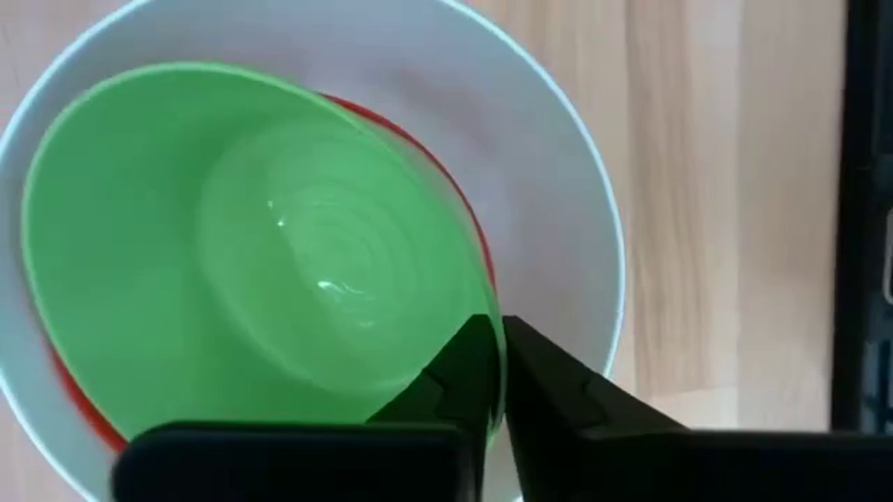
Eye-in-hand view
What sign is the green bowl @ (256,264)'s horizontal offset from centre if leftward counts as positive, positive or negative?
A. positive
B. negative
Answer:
A
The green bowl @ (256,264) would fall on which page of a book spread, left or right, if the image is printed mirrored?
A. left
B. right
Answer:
B
